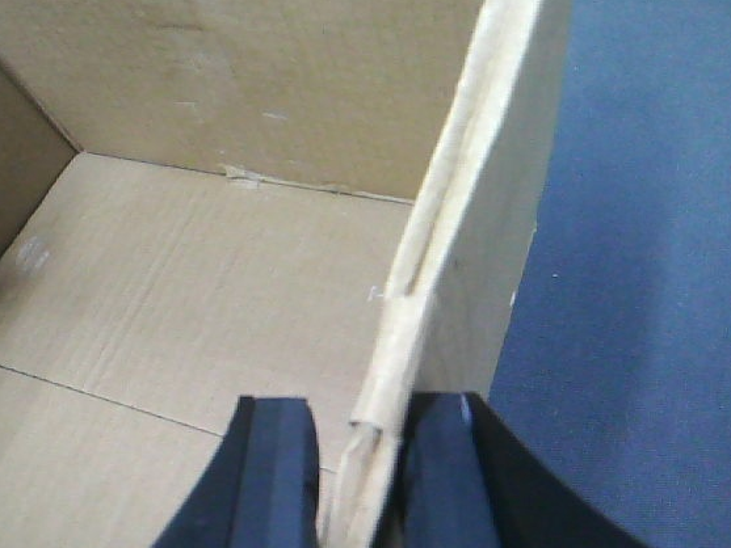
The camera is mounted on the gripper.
The depth gap between the surface at x=349, y=20 and the farther surface at x=70, y=260 is 12.3 cm.
The depth gap between the surface at x=399, y=81 and the farther surface at x=250, y=295 is 6.8 cm.
The depth gap between the surface at x=76, y=118 and the farther surface at x=664, y=105 is 20.2 cm.
